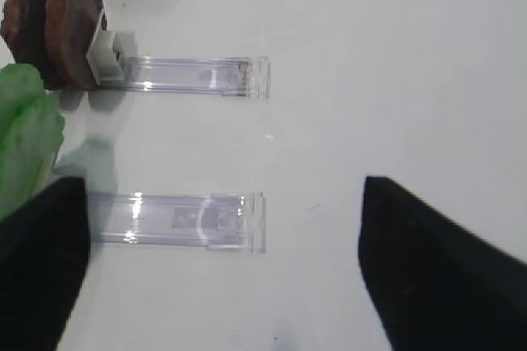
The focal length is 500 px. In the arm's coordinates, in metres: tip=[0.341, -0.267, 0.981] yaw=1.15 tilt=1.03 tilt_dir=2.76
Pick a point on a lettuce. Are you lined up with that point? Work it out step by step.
Lettuce: at (1, 147)
Spot straight below the gripper: (238, 335)
Offset right in the picture ≈ -0.089 m
Offset up in the picture ≈ 0.052 m
Picture right, in the arm's axes = (cos(yaw), sin(yaw)) = (cos(1.15), sin(1.15)) = (0.408, 0.913)
Picture up, in the arm's axes = (-sin(yaw), cos(yaw)) = (-0.913, 0.408)
Move = offset right · picture right + offset up · picture up = -0.089 · (0.408, 0.913) + 0.052 · (-0.913, 0.408) = (-0.084, -0.060) m
Goal = tip + move = (0.341, -0.267) + (-0.084, -0.060) = (0.257, -0.327) m
Distance to move = √((-0.084)² + (-0.060)²) = 0.103 m
Lined up (within 0.02 m)? 0.103 ≥ 0.02, so no
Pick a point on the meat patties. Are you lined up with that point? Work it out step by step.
Meat patties: at (52, 27)
Spot straight below the gripper: (238, 335)
Offset right in the picture ≈ -0.089 m
Offset up in the picture ≈ 0.131 m
Picture right, in the arm's axes = (cos(yaw), sin(yaw)) = (cos(1.15), sin(1.15)) = (0.408, 0.913)
Picture up, in the arm's axes = (-sin(yaw), cos(yaw)) = (-0.913, 0.408)
Move = offset right · picture right + offset up · picture up = -0.089 · (0.408, 0.913) + 0.131 · (-0.913, 0.408) = (-0.156, -0.028) m
Goal = tip + move = (0.341, -0.267) + (-0.156, -0.028) = (0.185, -0.295) m
Distance to move = √((-0.156)² + (-0.028)²) = 0.158 m
Lined up (within 0.02 m)? 0.158 ≥ 0.02, so no
